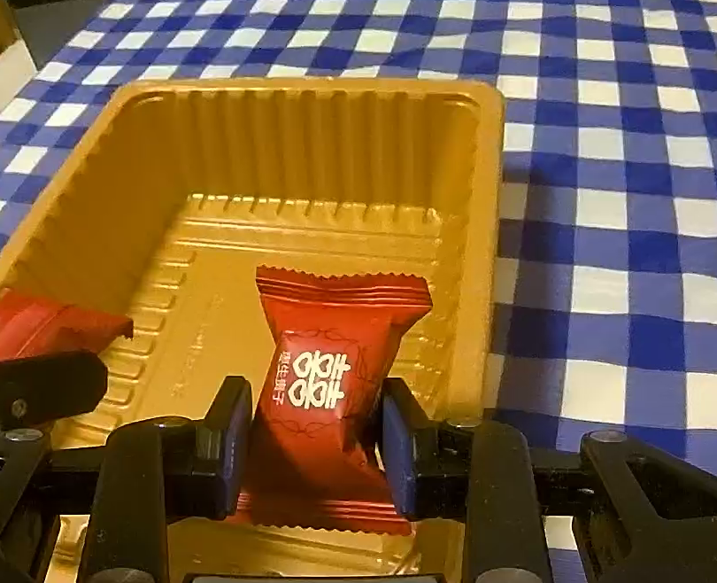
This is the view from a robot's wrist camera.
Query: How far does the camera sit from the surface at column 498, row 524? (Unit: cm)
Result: 7.2
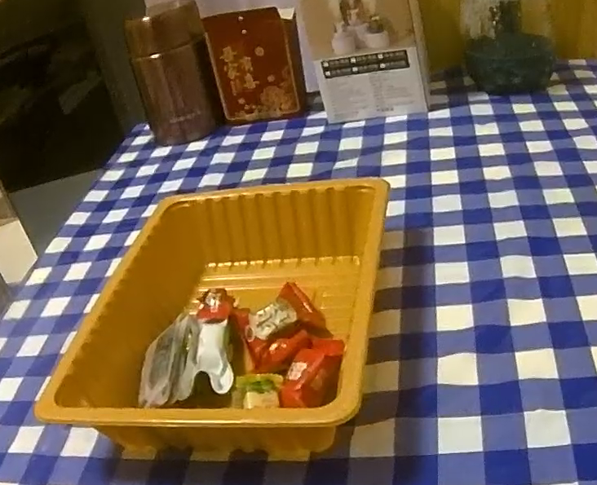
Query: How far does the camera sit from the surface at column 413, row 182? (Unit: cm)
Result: 63.1
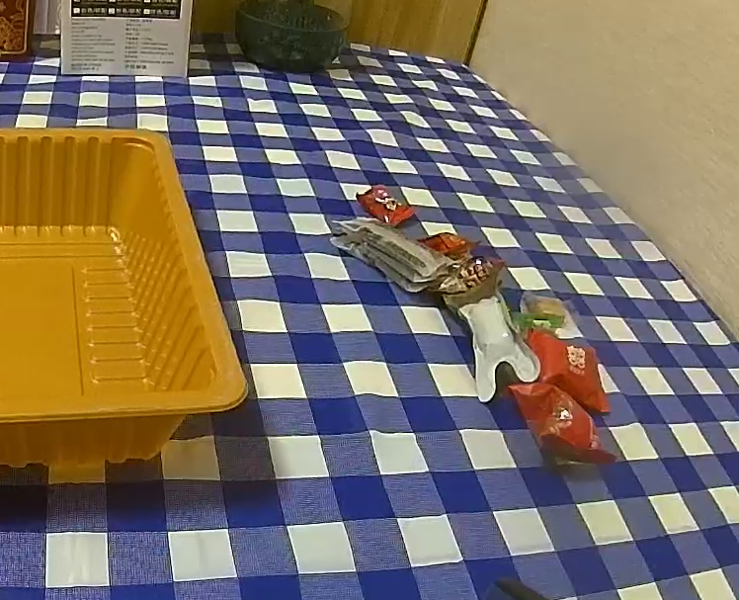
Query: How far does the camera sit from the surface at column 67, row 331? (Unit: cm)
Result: 39.6
